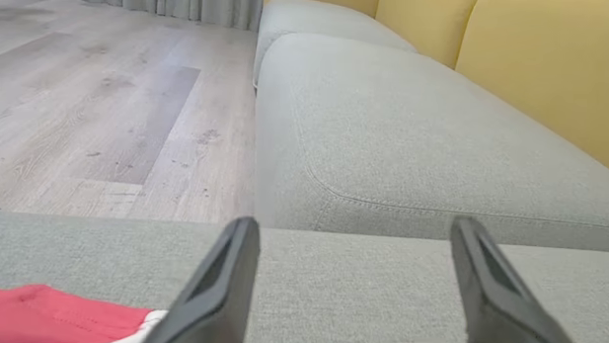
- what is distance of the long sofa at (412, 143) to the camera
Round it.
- Roughly 64 centimetres.
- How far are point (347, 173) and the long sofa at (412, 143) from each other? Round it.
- Roughly 13 centimetres.
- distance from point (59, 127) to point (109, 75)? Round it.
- Roughly 56 centimetres.
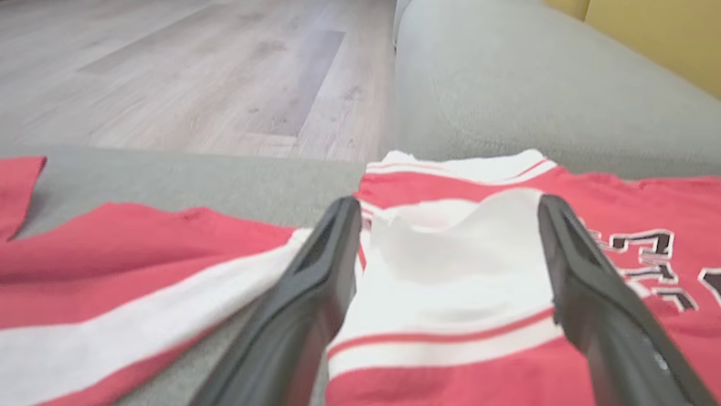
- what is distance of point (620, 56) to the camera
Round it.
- Roughly 82 centimetres.
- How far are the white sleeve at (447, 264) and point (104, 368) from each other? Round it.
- Roughly 14 centimetres.
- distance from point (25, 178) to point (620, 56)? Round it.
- Roughly 94 centimetres.
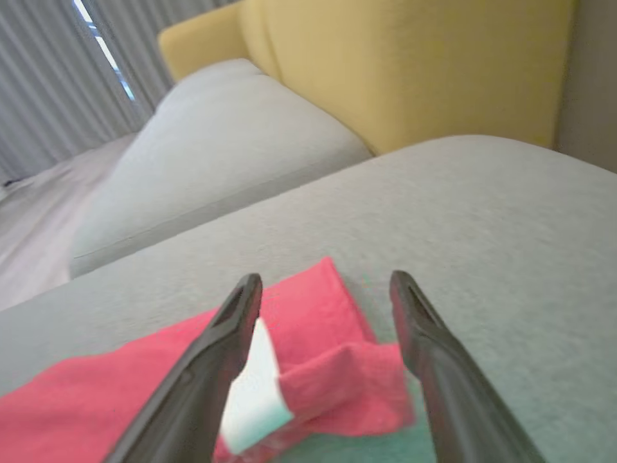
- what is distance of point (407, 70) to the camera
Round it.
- Roughly 45 centimetres.
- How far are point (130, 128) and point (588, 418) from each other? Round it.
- Roughly 380 centimetres.
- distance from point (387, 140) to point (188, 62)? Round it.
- Roughly 235 centimetres.
